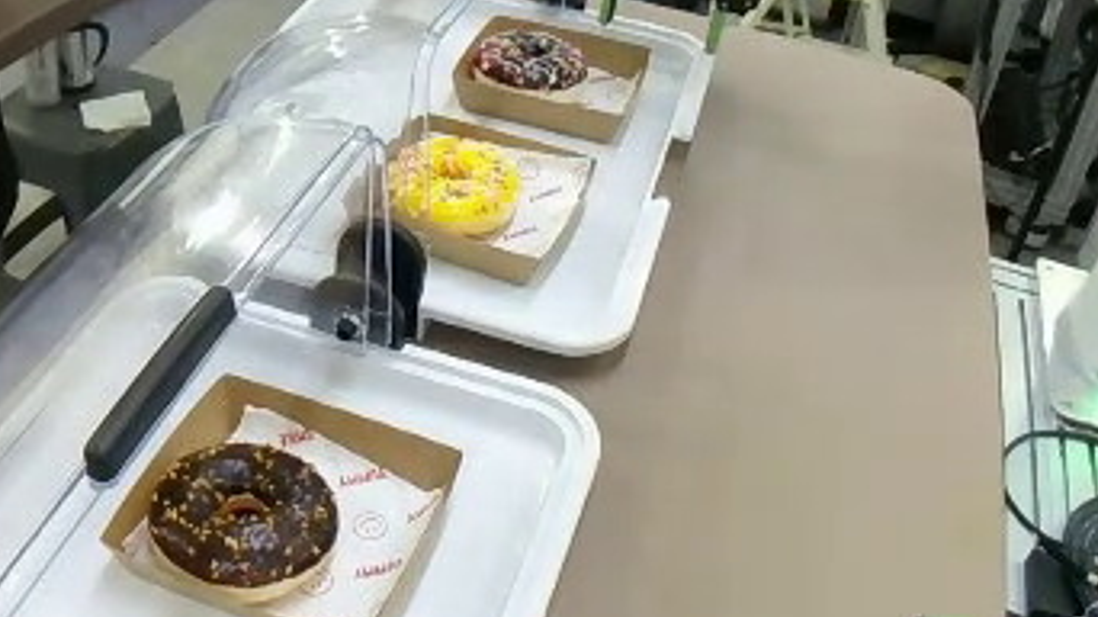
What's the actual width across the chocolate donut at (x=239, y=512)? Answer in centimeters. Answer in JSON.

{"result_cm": 9.1}

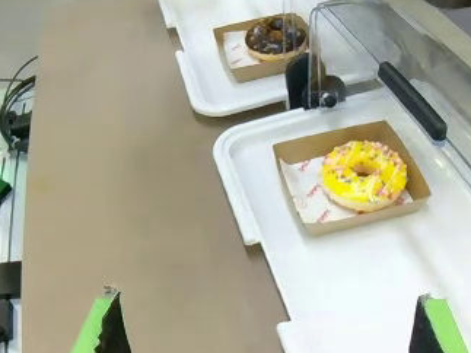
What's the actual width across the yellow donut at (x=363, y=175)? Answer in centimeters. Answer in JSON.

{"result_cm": 9.2}

